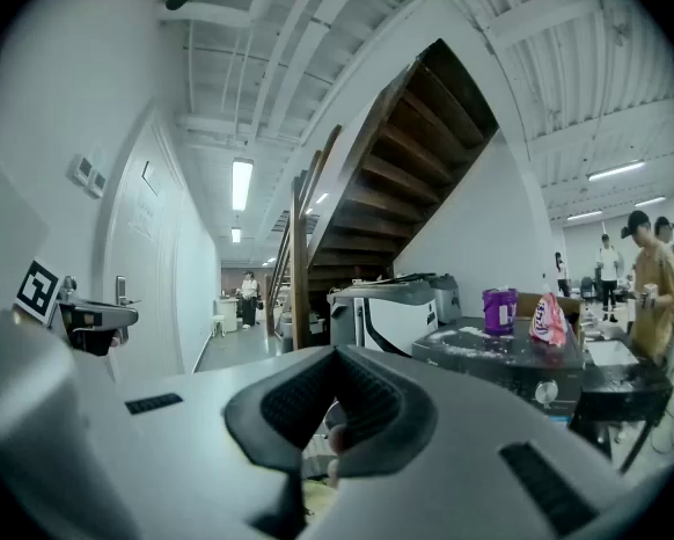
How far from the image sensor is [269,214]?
3.11 metres

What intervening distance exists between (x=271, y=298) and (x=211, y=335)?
5.483ft

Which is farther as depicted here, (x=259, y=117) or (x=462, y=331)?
(x=259, y=117)

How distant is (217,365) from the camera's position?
2081mm

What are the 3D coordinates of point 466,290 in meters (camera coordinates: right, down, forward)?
(1.306, 0.217, 1.532)

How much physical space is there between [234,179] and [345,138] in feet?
4.08

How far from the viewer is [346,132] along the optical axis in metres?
1.21

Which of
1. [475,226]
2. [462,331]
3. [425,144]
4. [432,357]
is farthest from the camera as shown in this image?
[475,226]

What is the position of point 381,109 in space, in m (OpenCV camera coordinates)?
(0.286, -1.020, 0.844)

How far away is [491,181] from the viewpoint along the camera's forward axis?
124.4cm

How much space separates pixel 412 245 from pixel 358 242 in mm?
748

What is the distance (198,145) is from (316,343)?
96.15 inches

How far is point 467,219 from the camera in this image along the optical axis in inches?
59.07

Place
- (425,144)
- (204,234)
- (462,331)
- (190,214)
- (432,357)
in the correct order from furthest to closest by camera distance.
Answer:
(204,234) > (190,214) > (425,144) > (462,331) > (432,357)

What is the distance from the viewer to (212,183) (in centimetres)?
207.9

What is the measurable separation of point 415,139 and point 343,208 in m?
0.86

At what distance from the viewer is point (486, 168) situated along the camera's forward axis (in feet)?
4.11

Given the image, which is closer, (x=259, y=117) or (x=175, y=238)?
(x=259, y=117)

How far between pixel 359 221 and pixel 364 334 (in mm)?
1064

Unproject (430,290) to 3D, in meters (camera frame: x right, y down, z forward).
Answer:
(0.596, 0.134, 1.040)

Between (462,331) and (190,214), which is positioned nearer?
(462,331)

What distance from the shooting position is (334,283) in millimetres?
2346

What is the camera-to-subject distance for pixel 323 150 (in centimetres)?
135.1
